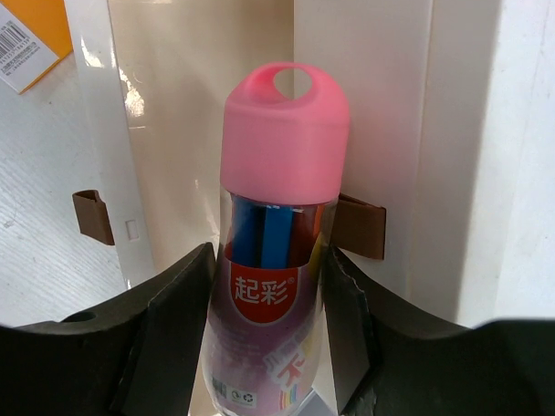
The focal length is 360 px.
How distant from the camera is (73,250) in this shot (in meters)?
0.28

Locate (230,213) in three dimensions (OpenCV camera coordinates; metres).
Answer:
(-0.016, 0.002, 0.124)

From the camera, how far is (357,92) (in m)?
0.12

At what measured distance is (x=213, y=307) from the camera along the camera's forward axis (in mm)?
133

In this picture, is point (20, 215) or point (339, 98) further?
point (20, 215)

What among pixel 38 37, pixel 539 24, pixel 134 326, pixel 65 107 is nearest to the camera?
pixel 134 326

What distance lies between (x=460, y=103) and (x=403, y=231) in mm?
44

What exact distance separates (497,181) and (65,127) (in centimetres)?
27.1

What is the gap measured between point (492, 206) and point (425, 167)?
0.02m

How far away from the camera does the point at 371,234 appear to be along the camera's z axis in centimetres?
13.1

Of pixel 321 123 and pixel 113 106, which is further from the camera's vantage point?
pixel 113 106

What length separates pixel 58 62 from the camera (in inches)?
9.42

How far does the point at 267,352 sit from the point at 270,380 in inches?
0.49

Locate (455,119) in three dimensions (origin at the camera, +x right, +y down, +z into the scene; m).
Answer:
(0.047, -0.023, 0.094)

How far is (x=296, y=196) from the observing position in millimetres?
117

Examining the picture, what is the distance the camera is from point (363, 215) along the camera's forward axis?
0.13 metres

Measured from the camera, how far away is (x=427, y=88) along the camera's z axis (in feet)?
0.33

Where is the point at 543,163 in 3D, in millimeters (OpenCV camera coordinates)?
(91, -15, 119)

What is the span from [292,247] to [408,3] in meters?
0.08

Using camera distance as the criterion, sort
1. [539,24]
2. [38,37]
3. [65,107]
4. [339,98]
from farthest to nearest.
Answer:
[65,107]
[38,37]
[339,98]
[539,24]

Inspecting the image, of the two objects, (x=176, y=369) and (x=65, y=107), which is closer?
(x=176, y=369)

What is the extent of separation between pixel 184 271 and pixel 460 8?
10.1 cm

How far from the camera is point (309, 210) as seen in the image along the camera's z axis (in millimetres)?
121
